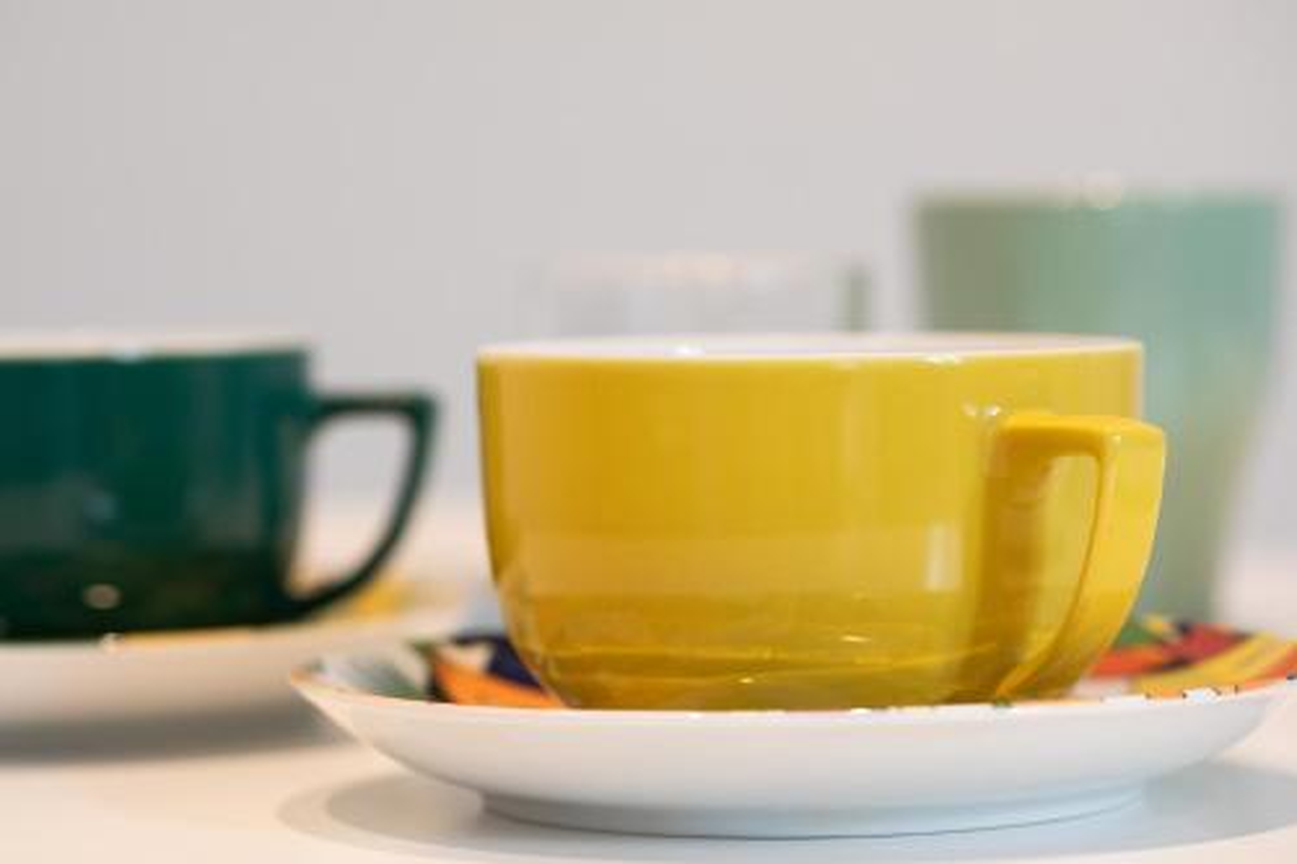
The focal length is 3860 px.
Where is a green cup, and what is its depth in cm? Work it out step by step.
Position in the image: (1150, 302)
Opposite edges: (1031, 198), (1238, 468)
Size in pixels = √((1238 - 1031)² + (468 - 198)²) = 340 px
Real size ≈ 6.7 cm
Depth = focal length · real size / size in pixels = 3860 · 6.7 / 340 = 76.1 cm
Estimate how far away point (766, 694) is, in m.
0.57
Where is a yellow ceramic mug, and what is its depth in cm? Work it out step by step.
Position in the image: (815, 517)
Opposite edges: (488, 522), (1158, 502)
Size in pixels = √((1158 - 488)² + (522 - 502)²) = 670 px
Real size ≈ 9.8 cm
Depth = focal length · real size / size in pixels = 3860 · 9.8 / 670 = 56.5 cm
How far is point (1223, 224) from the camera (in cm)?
75.6
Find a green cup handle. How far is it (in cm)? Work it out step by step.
Position in the image: (405, 494)
Opposite edges: (348, 592), (400, 395)
Size in pixels = √((400 - 348)² + (592 - 395)²) = 204 px
Real size ≈ 4.0 cm
Depth = focal length · real size / size in pixels = 3860 · 4.0 / 204 = 75.7 cm
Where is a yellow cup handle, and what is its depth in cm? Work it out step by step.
Position in the image: (1106, 530)
Opposite edges: (1062, 688), (1082, 416)
Size in pixels = √((1082 - 1062)² + (688 - 416)²) = 273 px
Real size ≈ 4.0 cm
Depth = focal length · real size / size in pixels = 3860 · 4.0 / 273 = 56.6 cm
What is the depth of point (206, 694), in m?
0.64
